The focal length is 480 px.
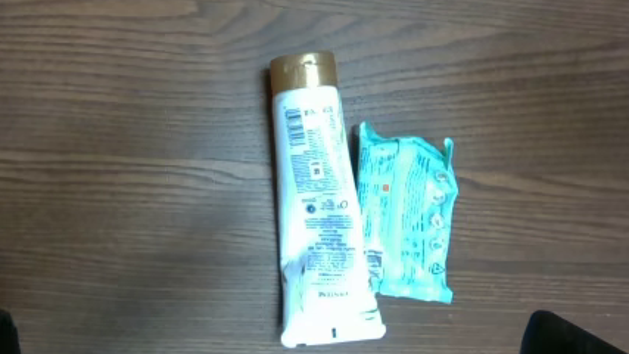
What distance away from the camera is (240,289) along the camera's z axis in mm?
362

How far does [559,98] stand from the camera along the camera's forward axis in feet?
1.402

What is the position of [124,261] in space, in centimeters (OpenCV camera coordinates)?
(-14.1, 6.3, 34.2)

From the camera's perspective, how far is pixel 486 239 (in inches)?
16.13

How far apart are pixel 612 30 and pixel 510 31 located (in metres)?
0.096

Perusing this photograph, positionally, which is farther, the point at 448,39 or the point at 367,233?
the point at 448,39

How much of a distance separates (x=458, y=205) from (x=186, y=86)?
0.238 metres

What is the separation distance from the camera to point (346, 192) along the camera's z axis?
34.0cm

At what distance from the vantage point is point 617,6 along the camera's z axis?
1.450ft

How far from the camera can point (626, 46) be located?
0.443 m

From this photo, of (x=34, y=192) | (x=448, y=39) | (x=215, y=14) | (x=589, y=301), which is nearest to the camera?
(x=34, y=192)

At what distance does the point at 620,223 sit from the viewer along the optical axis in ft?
1.441

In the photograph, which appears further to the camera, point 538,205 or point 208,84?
point 538,205

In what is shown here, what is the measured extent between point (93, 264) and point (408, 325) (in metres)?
0.249

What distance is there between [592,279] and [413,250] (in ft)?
0.581

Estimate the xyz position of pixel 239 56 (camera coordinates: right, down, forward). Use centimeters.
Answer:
(-5.9, -9.3, 36.4)

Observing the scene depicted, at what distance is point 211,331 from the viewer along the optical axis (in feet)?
1.171

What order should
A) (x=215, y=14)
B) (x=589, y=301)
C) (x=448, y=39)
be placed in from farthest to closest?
(x=589, y=301), (x=448, y=39), (x=215, y=14)

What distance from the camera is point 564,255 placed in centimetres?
42.6

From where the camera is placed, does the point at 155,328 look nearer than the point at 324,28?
Yes

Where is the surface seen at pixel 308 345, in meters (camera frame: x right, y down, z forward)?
(-0.006, 0.130, 0.374)

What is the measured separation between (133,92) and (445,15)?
0.259m

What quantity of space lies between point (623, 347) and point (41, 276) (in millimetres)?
477
